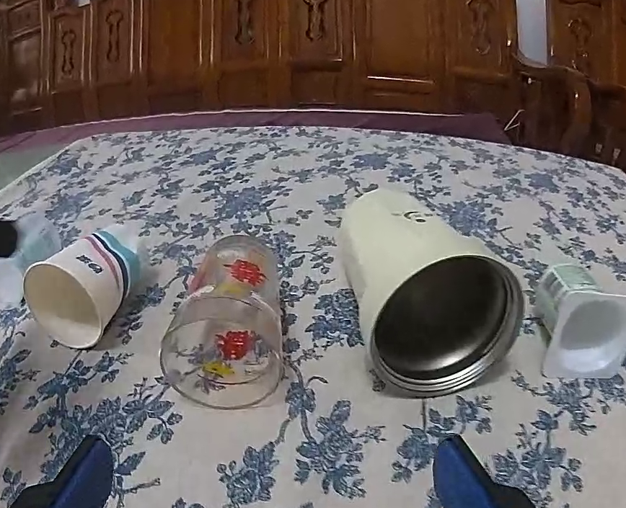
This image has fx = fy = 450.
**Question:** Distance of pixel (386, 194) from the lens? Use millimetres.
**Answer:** 310mm

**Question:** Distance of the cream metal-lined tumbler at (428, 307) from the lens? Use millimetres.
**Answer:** 260mm

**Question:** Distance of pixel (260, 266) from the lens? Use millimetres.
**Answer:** 273mm

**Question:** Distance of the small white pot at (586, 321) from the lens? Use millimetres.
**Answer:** 239mm

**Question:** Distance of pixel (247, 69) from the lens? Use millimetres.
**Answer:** 1308mm

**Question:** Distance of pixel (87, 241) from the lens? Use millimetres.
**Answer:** 292mm

